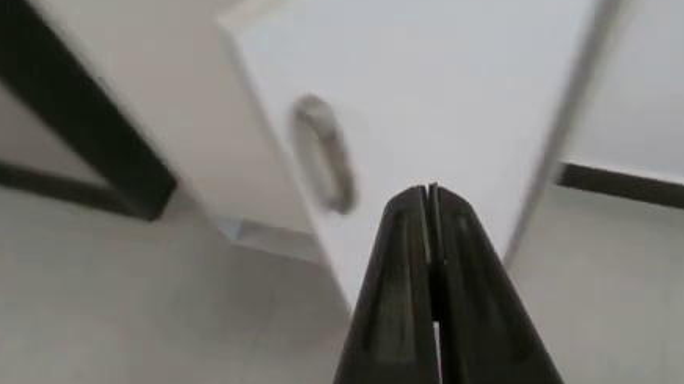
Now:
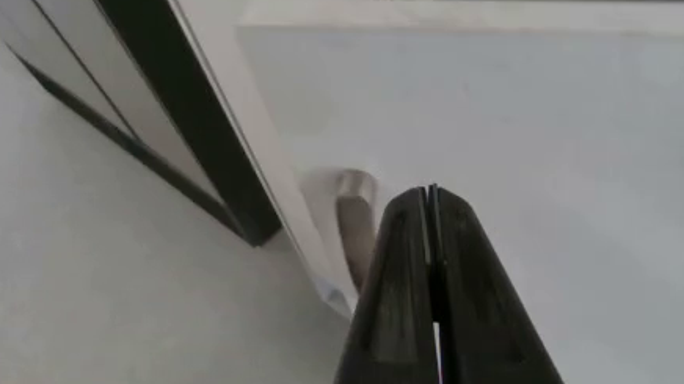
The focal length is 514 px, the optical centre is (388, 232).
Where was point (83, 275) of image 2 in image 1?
out of view
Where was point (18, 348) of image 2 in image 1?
out of view
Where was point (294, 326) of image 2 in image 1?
[215, 274]
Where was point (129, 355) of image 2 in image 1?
[66, 357]
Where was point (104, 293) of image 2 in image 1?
[14, 316]
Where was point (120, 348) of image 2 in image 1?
[54, 356]
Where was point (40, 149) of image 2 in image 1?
out of view
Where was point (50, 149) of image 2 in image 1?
out of view
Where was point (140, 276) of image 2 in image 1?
[46, 287]
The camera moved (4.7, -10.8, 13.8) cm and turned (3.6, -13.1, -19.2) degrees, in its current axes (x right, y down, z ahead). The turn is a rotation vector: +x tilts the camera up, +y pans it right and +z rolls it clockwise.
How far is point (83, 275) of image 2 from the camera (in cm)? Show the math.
In image 1: out of view, so can't triangulate
Depth ≈ 110.9 cm
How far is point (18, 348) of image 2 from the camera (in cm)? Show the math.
In image 1: out of view, so can't triangulate
Depth ≈ 104.4 cm
